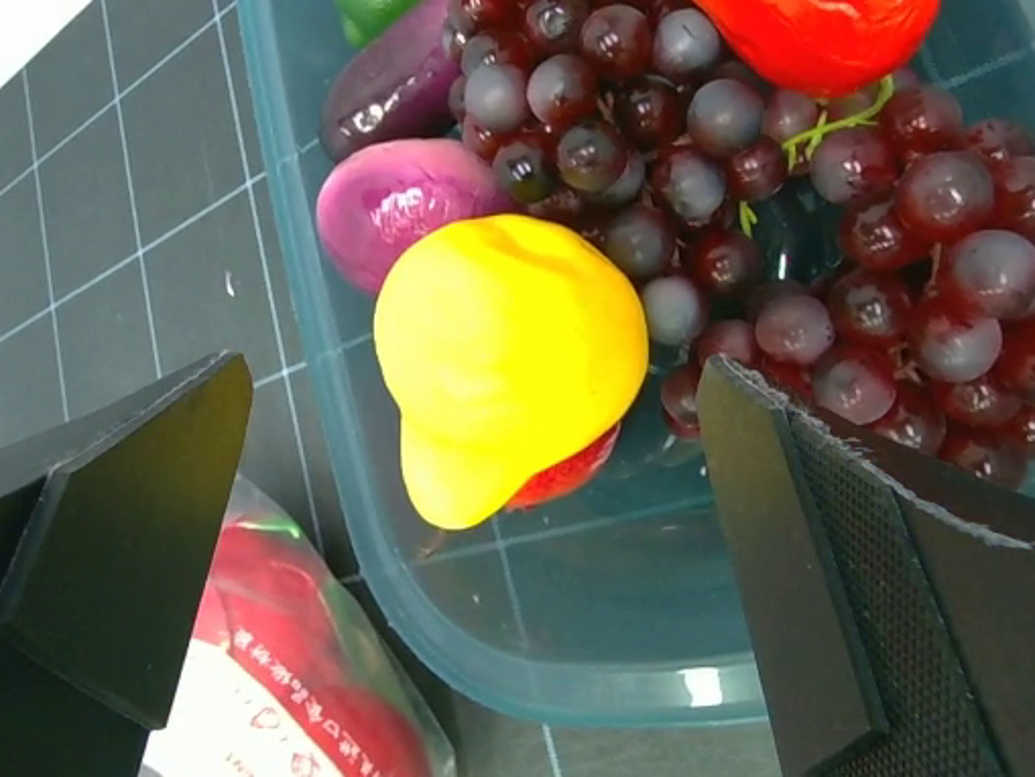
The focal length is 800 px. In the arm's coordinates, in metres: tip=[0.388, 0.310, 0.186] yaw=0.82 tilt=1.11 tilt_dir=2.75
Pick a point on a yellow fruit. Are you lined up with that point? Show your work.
Yellow fruit: at (511, 338)
Spot straight below the gripper: (608, 386)
Offset right in the image ≈ -0.015 m
Offset up in the image ≈ 0.010 m
Image right, in the arm's axes = (cos(yaw), sin(yaw)) = (cos(0.82), sin(0.82)) = (0.682, 0.731)
Image up, in the arm's axes = (-sin(yaw), cos(yaw)) = (-0.731, 0.682)
Move = offset right × image right + offset up × image up = -0.015 × (0.682, 0.731) + 0.010 × (-0.731, 0.682) = (-0.018, -0.004) m
Target = tip + move = (0.388, 0.310) + (-0.018, -0.004) = (0.370, 0.306) m
Length of the move = √((-0.018)² + (-0.004)²) = 0.018 m
Lined up (within 0.02 m)? 0.018 < 0.02, so yes
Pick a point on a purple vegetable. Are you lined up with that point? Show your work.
Purple vegetable: at (393, 192)
Spot straight below the gripper: (608, 386)
Offset right in the image ≈ -0.082 m
Offset up in the image ≈ 0.062 m
Image right, in the arm's axes = (cos(yaw), sin(yaw)) = (cos(0.82), sin(0.82)) = (0.682, 0.731)
Image up, in the arm's axes = (-sin(yaw), cos(yaw)) = (-0.731, 0.682)
Move = offset right × image right + offset up × image up = -0.082 × (0.682, 0.731) + 0.062 × (-0.731, 0.682) = (-0.101, -0.018) m
Target = tip + move = (0.388, 0.310) + (-0.101, -0.018) = (0.287, 0.292) m
Length of the move = √((-0.101)² + (-0.018)²) = 0.103 m
Lined up (within 0.02 m)? 0.103 ≥ 0.02, so no
